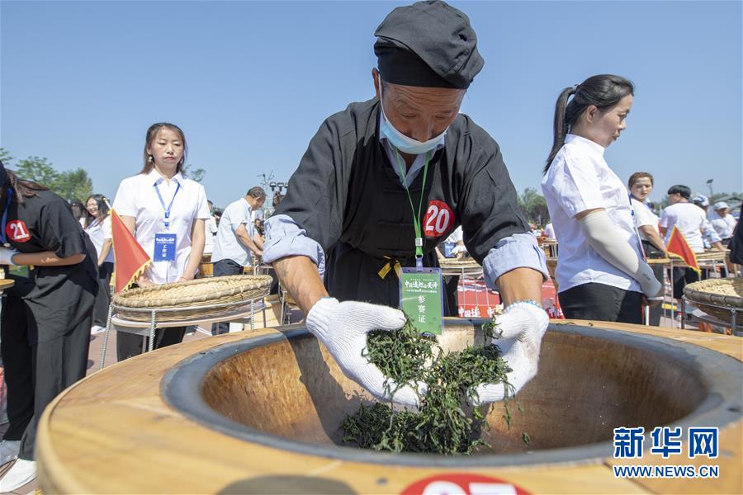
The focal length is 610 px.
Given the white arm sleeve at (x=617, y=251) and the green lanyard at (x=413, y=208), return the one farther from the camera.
The white arm sleeve.
